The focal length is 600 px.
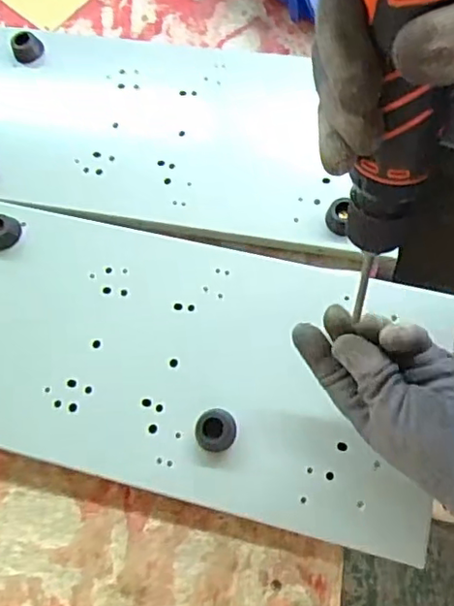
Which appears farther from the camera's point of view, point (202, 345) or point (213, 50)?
point (213, 50)

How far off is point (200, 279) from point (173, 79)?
0.209m

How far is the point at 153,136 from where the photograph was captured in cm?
55.6

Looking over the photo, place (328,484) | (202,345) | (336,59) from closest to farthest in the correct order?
(336,59) → (328,484) → (202,345)

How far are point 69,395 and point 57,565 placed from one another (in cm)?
12.4

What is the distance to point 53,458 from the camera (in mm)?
481

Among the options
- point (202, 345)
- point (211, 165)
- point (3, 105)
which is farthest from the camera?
point (3, 105)

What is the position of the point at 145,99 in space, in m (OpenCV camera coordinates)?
(-0.079, -0.197, 0.570)

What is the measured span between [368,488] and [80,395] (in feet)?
0.758

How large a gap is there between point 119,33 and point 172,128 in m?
0.160

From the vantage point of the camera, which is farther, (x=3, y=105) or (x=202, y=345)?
(x=3, y=105)

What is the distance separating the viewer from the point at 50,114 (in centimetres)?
58.0

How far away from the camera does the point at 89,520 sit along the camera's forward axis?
484mm

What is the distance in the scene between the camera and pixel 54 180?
1.827 feet

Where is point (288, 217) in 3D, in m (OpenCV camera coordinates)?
(0.054, -0.075, 0.514)

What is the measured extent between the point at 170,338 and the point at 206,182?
14.5 centimetres

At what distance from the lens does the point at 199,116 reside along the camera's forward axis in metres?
0.558

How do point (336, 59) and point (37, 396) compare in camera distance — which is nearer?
point (336, 59)

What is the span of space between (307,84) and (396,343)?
0.969ft

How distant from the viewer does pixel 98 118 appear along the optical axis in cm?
57.2

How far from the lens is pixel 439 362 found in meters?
0.383

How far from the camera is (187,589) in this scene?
1.496ft

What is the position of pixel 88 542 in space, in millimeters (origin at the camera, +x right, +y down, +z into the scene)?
(-103, 178, 480)
